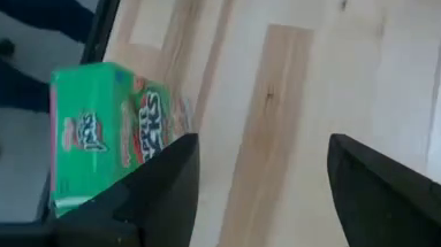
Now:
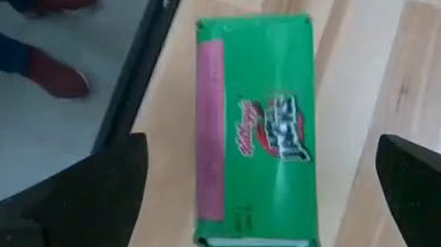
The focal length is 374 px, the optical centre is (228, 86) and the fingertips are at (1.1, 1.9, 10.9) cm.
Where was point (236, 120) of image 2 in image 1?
[62, 131]
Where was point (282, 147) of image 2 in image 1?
[86, 144]
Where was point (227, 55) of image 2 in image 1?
[62, 93]
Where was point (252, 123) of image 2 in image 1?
[70, 131]
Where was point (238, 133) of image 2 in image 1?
[63, 139]
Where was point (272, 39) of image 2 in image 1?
[87, 81]
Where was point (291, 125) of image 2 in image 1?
[92, 130]
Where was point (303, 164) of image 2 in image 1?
[100, 153]
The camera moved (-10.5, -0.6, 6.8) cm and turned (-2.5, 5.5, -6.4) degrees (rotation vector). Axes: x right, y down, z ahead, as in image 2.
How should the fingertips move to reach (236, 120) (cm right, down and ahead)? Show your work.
Same point in image 1: (62, 131)
Lens distortion: small
Without the rotation = (62, 131) rotated by (2.5, -5.5, 6.4) degrees = (14, 95)
Disparity in x = 14 - 236 = -222 px
Pixels from centre = 14 - 228 = -214 px
Depth = (focal length * move right - pixels from centre * move ahead) / disparity = (374 * (-10.5) - (-214) * 6.8) / (-222) = (-3927 - (-1455.2)) / (-222) = -2471.8 / (-222) = 11.1 cm
Right of the camera = (x - centre x) * depth / focal length = (236 - 228) * 11.1 / 374 = 0.2 cm
Down from the camera = (y - centre y) * depth / focal length = (120 - 86) * 11.1 / 374 = 1.0 cm
From the fingertips = (right, down, depth) - fingertips = (0.2, 1.0, 11.1) - (1.1, 1.9, 10.9) = (-0.9, -0.9, 0.2) cm
Between the fingers? yes
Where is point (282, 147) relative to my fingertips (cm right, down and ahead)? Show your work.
Same point in image 1: (86, 144)
Lens distortion: small
Without the rotation = (86, 144) rotated by (2.5, -5.5, 6.4) degrees = (39, 111)
Disparity in x = 39 - 282 = -243 px
Pixels from centre = 39 - 228 = -189 px
Depth = (focal length * move right - pixels from centre * move ahead) / disparity = (374 * (-10.5) - (-189) * 6.8) / (-243) = (-3927 - (-1285.2)) / (-243) = -2641.8 / (-243) = 10.9 cm
Right of the camera = (x - centre x) * depth / focal length = (282 - 228) * 10.9 / 374 = 1.6 cm
Down from the camera = (y - centre y) * depth / focal length = (147 - 86) * 10.9 / 374 = 1.8 cm
From the fingertips = (right, down, depth) - fingertips = (1.6, 1.8, 10.9) - (1.1, 1.9, 10.9) = (0.5, -0.1, 0.0) cm
Between the fingers? yes
